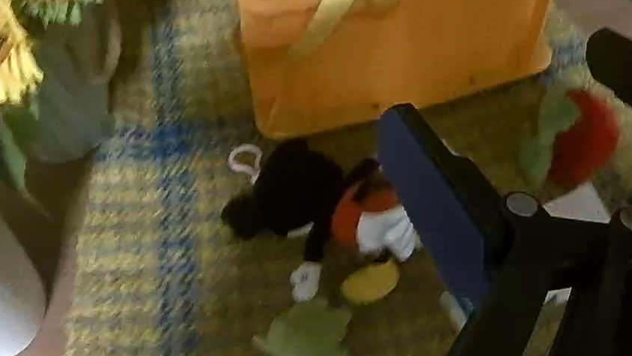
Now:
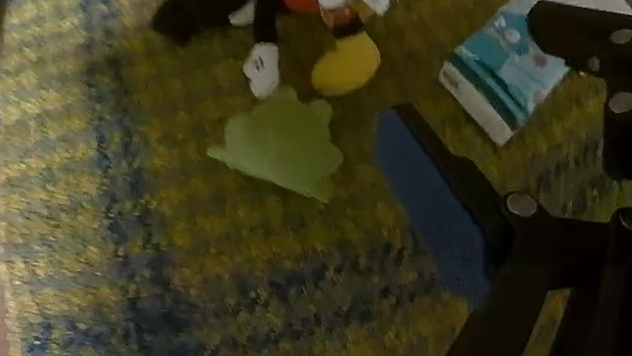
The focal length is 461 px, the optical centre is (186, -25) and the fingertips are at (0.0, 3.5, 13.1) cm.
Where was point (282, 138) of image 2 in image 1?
[310, 340]
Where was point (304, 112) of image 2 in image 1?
[330, 317]
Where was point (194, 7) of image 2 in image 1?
[259, 214]
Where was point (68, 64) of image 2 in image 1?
[145, 233]
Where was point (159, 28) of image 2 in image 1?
[226, 220]
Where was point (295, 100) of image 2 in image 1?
[325, 306]
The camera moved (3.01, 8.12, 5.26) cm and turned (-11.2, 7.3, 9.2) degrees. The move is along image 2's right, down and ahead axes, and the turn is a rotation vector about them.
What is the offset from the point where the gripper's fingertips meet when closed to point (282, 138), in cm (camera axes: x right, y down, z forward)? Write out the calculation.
Match in image 1: (310, 340)
Lens distortion: too large to triangulate
Depth by eye ≈ 17.6 cm
Right of the camera ≈ 3.9 cm
Down from the camera ≈ 6.6 cm
Offset = (right, down, depth) - fingertips = (3.9, 6.6, 17.6) - (0.0, 3.5, 13.1) = (3.9, 3.1, 4.5) cm
Between the fingers? no
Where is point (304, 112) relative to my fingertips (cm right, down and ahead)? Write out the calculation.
Match in image 1: (330, 317)
Lens distortion: too large to triangulate
Depth by eye ≈ 19.9 cm
Right of the camera ≈ 5.4 cm
Down from the camera ≈ 6.3 cm
Offset = (right, down, depth) - fingertips = (5.4, 6.3, 19.9) - (0.0, 3.5, 13.1) = (5.4, 2.8, 6.8) cm
Between the fingers? no
